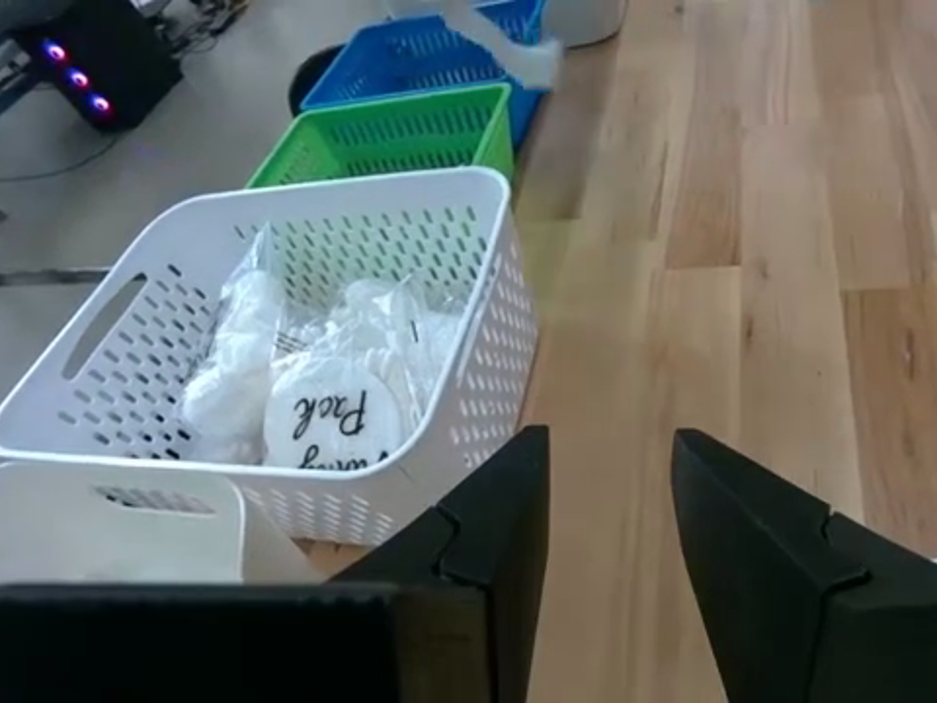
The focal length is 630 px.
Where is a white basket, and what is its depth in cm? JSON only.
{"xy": [395, 225], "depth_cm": 29.7}
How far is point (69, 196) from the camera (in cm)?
267.0
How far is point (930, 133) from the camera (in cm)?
33.9
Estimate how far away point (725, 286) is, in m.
0.309
